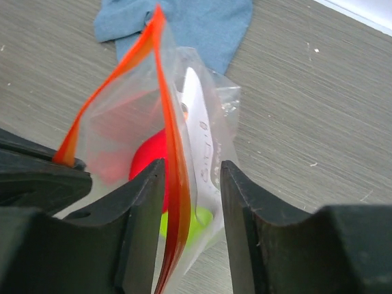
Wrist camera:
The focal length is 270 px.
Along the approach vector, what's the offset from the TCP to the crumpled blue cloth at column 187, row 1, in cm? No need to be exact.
Roughly 38 cm ahead of the tips.

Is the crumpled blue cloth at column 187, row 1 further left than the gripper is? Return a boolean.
true

